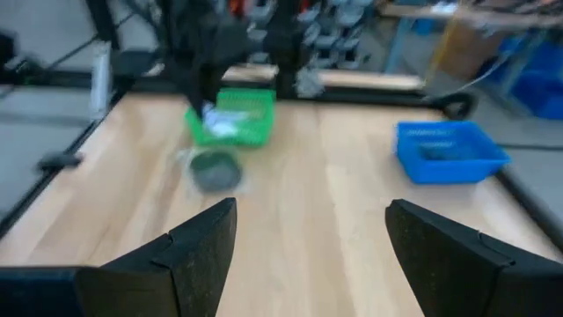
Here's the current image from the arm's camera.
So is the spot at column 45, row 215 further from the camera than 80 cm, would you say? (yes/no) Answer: no
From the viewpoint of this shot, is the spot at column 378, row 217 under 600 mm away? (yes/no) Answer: yes
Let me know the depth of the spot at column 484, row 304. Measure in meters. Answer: 0.06 m
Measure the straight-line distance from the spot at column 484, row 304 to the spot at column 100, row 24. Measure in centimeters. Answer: 68 cm
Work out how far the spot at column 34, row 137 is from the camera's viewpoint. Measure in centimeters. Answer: 49 cm
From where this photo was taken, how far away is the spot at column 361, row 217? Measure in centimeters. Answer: 41 cm
